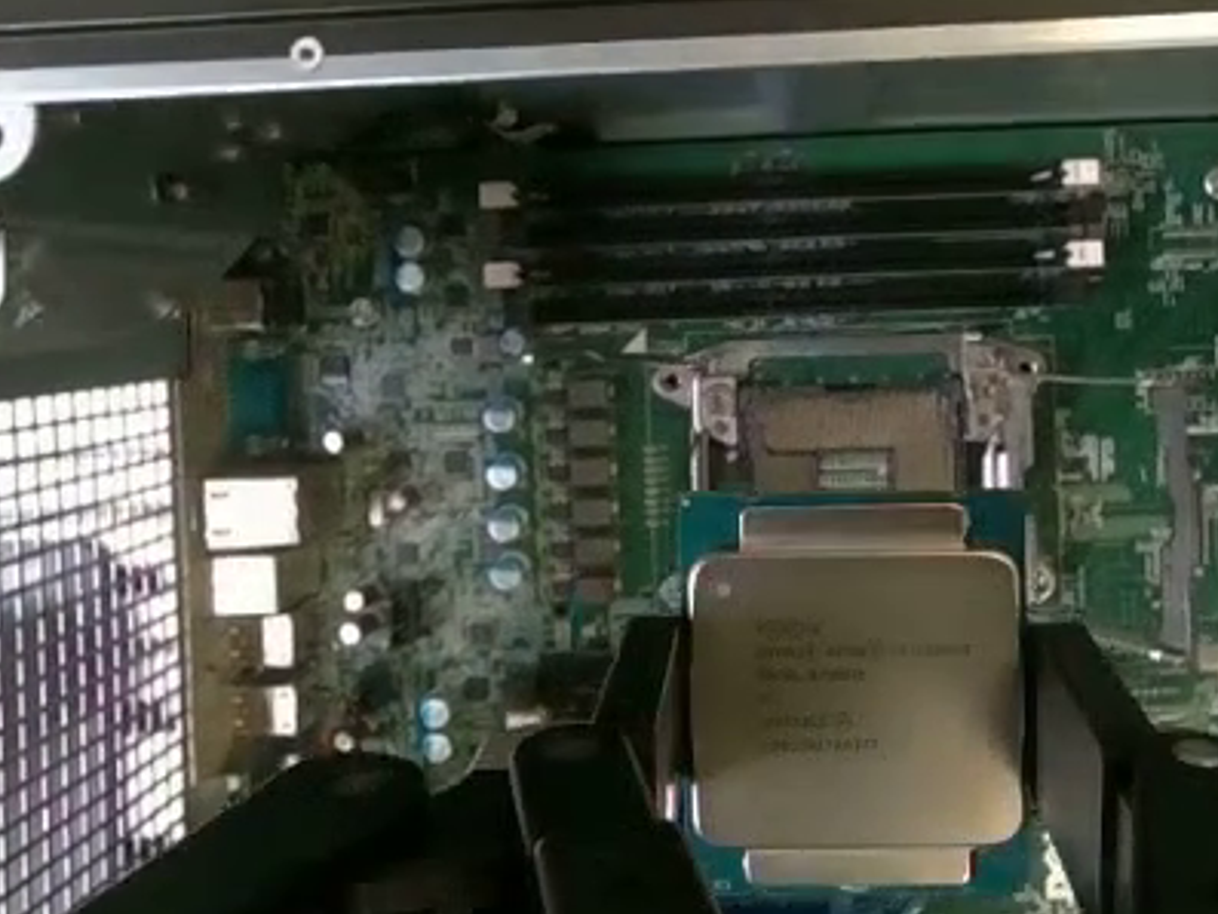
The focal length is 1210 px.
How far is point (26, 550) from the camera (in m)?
0.231
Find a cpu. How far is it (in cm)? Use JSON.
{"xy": [851, 694], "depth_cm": 13.7}
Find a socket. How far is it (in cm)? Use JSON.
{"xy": [845, 424], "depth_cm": 31.7}
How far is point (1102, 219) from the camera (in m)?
0.322
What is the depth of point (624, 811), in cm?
9.2
